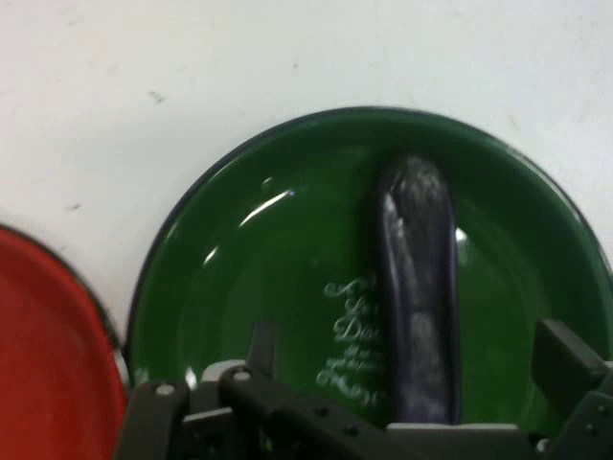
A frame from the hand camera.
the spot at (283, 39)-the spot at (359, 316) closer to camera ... The spot at (359, 316)
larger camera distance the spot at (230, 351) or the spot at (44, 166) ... The spot at (44, 166)
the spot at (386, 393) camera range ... 10.8 in
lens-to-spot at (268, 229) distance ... 12.0 in
